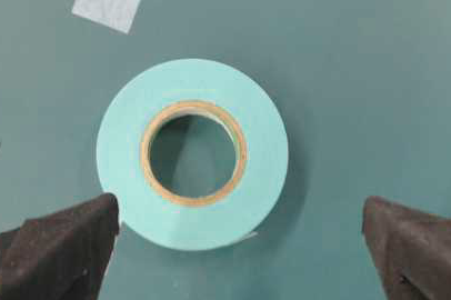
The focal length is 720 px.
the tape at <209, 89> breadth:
5.3 centimetres.
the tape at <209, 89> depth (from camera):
20.5 centimetres.
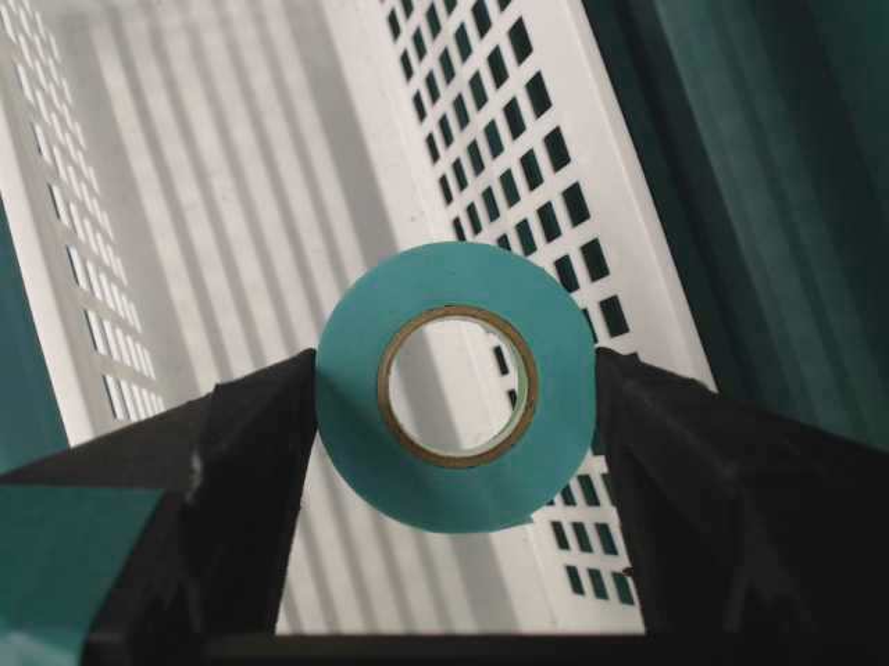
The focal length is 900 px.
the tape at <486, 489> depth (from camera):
15.9 centimetres.
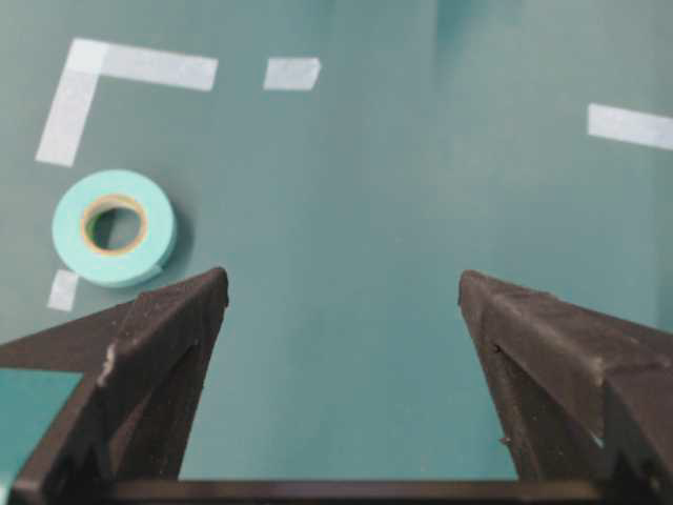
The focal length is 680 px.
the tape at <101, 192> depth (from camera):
31.8 centimetres.
